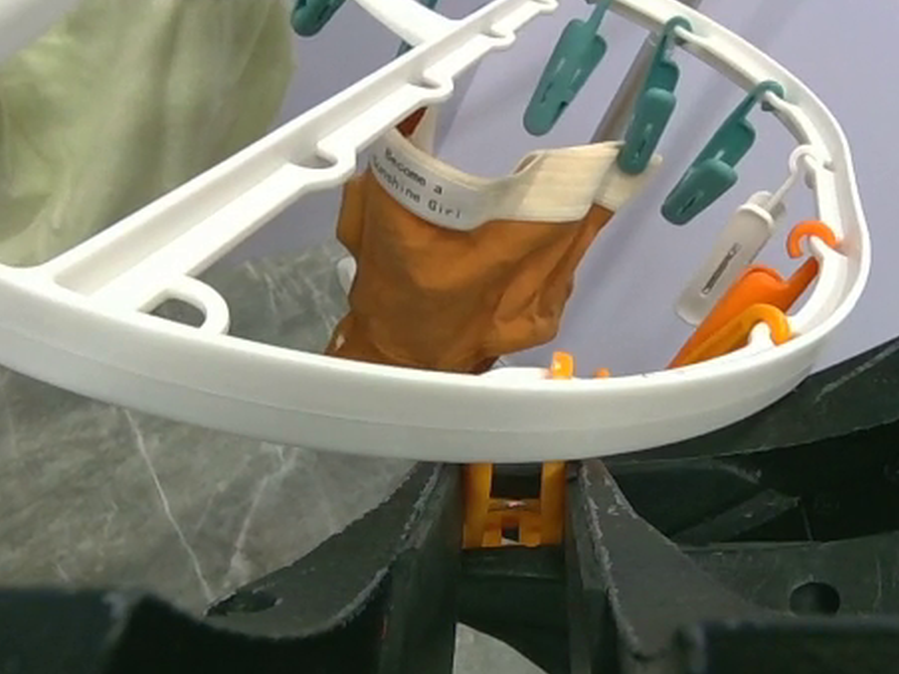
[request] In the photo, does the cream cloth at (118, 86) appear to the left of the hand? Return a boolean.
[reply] True
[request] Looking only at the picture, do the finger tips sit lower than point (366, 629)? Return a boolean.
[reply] False
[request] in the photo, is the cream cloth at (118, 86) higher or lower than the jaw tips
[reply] Higher
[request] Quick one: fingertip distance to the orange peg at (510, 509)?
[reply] 0.012 metres
